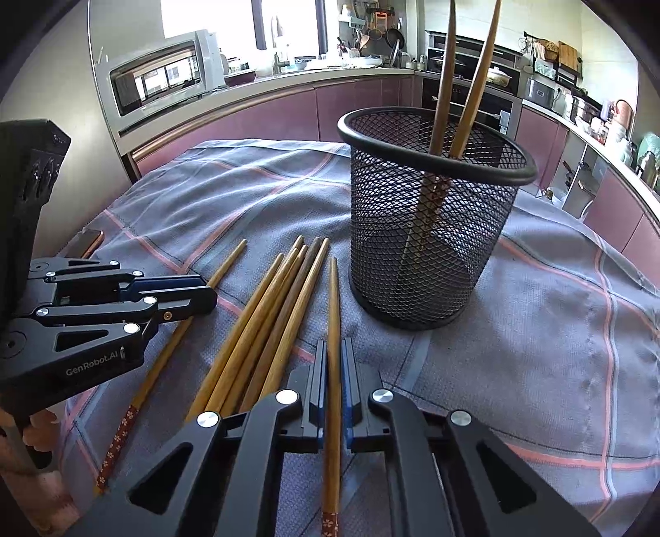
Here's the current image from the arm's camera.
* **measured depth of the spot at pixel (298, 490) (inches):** 3.4
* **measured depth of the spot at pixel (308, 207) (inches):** 8.1
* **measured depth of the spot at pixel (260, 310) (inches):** 5.5
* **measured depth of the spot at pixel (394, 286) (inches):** 4.7
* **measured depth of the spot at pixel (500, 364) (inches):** 4.5
